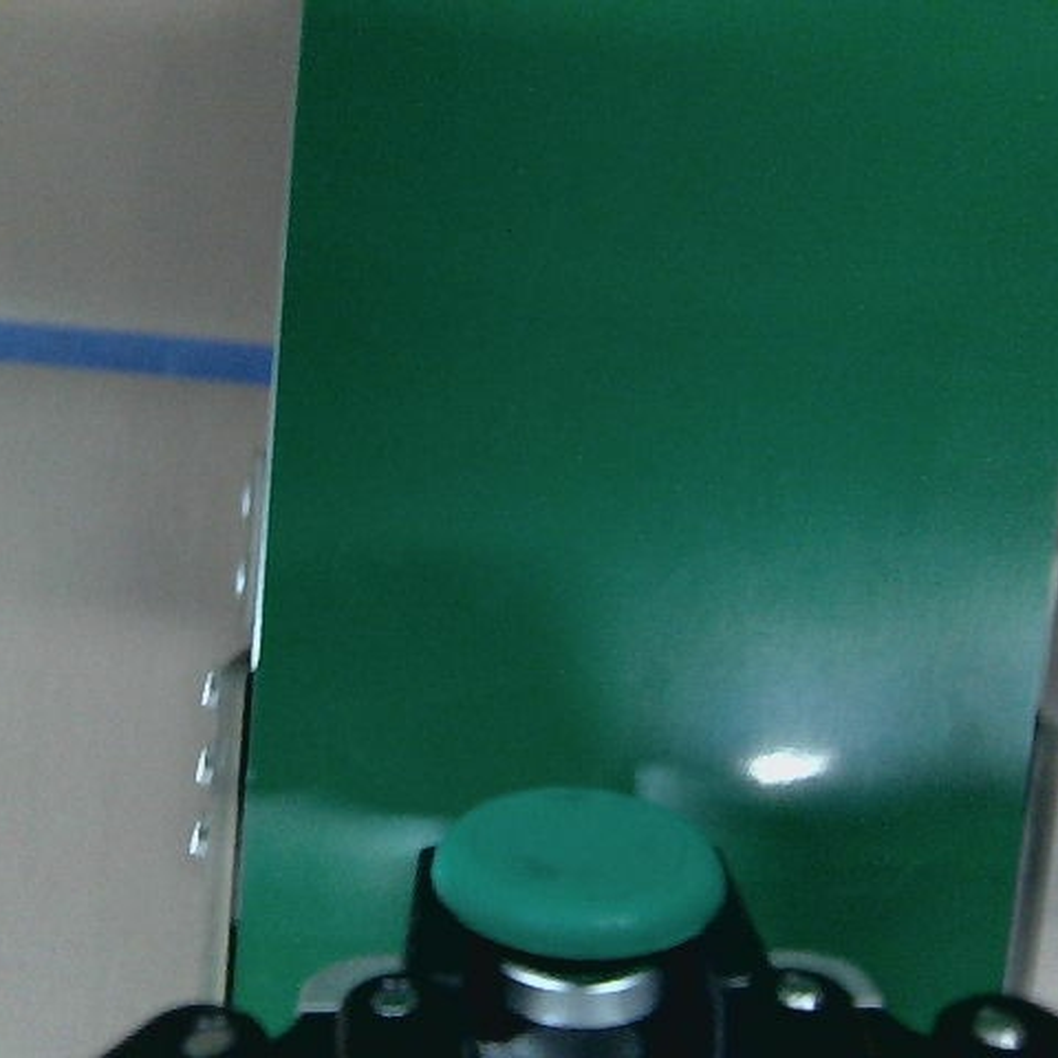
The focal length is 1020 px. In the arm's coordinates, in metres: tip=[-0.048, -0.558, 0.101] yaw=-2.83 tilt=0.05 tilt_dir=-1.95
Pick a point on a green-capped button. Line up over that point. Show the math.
Green-capped button: at (580, 867)
Spot straight below the gripper: (578, 899)
Offset right in the picture ~ -0.002 m
Offset up in the picture ~ 0.011 m
Picture right, in the arm's axes = (cos(yaw), sin(yaw)) = (cos(-2.83), sin(-2.83)) = (-0.952, -0.307)
Picture up, in the arm's axes = (-sin(yaw), cos(yaw)) = (0.307, -0.952)
Move = offset right * picture right + offset up * picture up = -0.002 * (-0.952, -0.307) + 0.011 * (0.307, -0.952) = (0.005, -0.010) m
New position = tip + move = (-0.048, -0.558) + (0.005, -0.010) = (-0.043, -0.568) m
Distance to move = sqrt(0.005**2 + (-0.010)**2) = 0.011 m
Lined up already (within 0.02 m)? 0.011 < 0.02, so yes
